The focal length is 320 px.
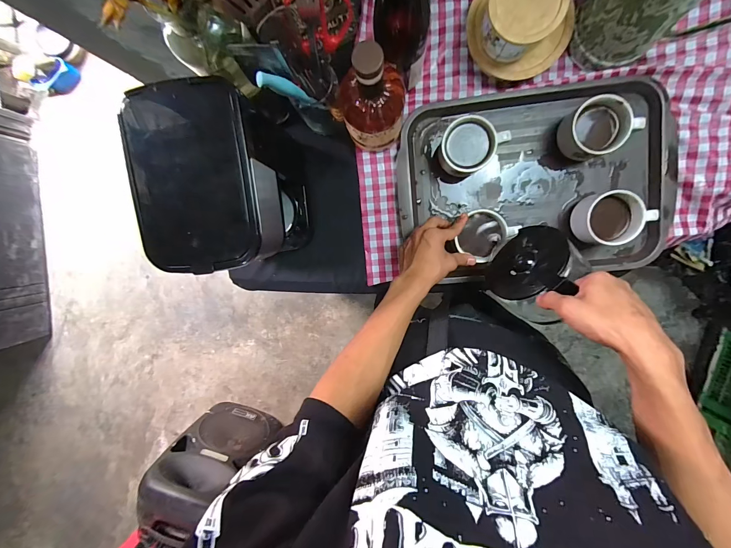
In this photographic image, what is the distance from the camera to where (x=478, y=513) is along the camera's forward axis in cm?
21.3

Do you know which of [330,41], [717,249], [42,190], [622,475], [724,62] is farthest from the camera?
[42,190]

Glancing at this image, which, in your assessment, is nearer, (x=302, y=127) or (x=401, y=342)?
(x=401, y=342)

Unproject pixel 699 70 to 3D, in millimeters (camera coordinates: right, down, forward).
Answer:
(488, -297, 464)

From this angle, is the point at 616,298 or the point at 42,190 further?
the point at 42,190

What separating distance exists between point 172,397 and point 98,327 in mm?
418

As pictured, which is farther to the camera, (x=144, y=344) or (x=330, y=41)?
(x=144, y=344)

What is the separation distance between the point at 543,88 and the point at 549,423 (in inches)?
19.35

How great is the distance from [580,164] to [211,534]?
66.1 centimetres

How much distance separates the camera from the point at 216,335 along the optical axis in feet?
4.288

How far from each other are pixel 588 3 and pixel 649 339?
47.0cm

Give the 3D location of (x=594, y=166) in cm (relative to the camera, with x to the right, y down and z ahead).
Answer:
(37.6, -17.6, 52.3)

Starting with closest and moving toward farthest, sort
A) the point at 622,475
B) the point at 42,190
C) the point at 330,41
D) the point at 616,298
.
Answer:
the point at 622,475, the point at 616,298, the point at 330,41, the point at 42,190

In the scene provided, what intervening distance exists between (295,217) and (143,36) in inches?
18.09

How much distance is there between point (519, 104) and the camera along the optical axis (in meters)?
0.515

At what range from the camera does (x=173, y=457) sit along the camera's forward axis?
98.7 cm

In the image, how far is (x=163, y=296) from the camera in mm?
1316

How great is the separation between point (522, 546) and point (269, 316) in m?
1.229

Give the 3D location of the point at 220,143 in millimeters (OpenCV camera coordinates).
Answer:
(-151, -136, 332)

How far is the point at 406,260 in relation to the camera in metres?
0.468

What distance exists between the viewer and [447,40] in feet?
1.695

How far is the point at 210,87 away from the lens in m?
0.317

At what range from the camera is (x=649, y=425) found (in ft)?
0.980
